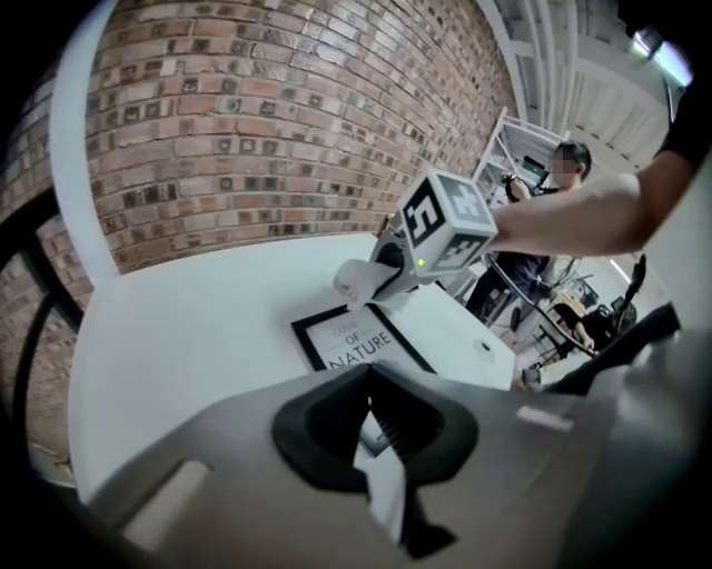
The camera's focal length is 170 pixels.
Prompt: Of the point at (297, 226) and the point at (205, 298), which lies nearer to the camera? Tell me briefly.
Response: The point at (205, 298), I think.

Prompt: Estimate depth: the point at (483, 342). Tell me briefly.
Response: It's 13.4 inches away.

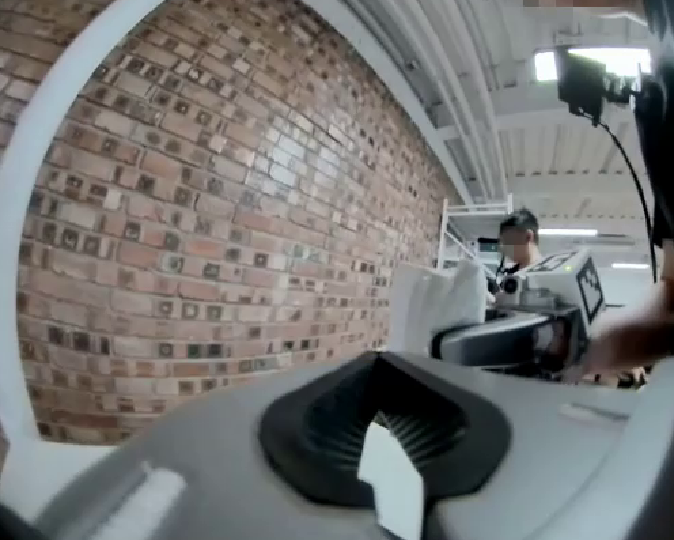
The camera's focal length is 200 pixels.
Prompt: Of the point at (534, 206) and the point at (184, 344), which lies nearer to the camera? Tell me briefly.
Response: The point at (184, 344), I think.

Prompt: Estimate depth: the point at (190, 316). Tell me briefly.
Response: It's 21.0 inches away.

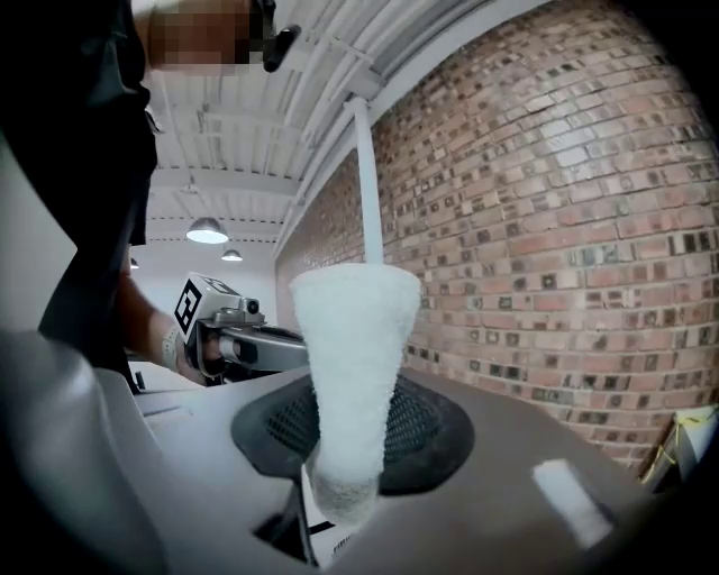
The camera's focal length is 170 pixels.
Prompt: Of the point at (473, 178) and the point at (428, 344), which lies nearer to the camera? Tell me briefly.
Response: The point at (473, 178), I think.

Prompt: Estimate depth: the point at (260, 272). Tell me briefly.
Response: It's 149.8 inches away.

